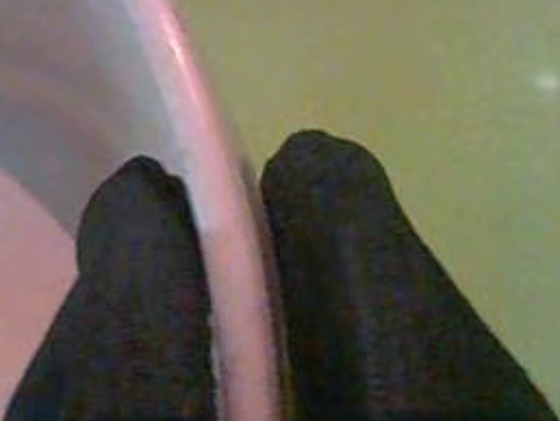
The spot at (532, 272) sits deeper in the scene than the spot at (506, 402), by 0.060 metres.
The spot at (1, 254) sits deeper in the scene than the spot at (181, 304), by 0.079 metres.
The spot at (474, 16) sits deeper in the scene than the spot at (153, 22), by 0.064 metres.
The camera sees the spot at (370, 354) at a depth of 0.066 metres.
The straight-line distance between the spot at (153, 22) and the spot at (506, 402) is 0.040 metres.
